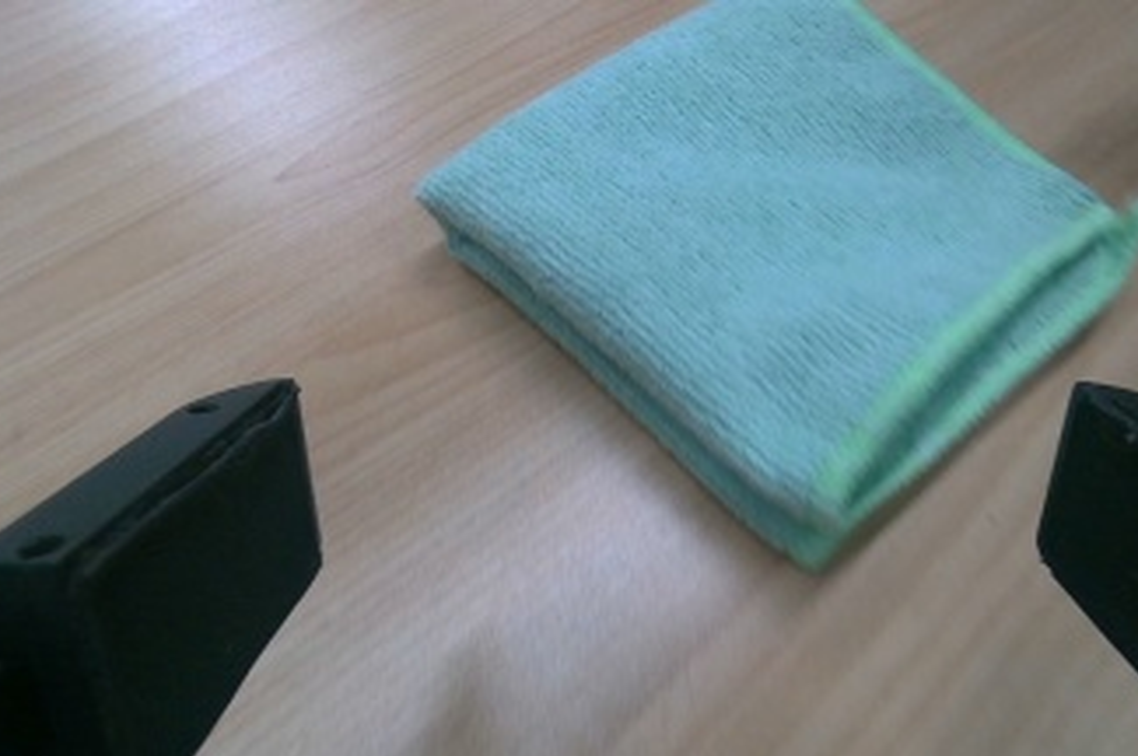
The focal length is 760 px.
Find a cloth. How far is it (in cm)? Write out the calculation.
Position in the image: (782, 264)
Edge pixels: (614, 57), (992, 406)
Size in the image = √((992 - 614)² + (406 - 57)²) = 514 px
Real size ≈ 11.9 cm
Depth = focal length · real size / size in the image = 760 · 11.9 / 514 = 17.6 cm
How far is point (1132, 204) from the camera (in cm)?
18.5
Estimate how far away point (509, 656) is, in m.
0.14
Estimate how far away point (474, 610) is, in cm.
14.7
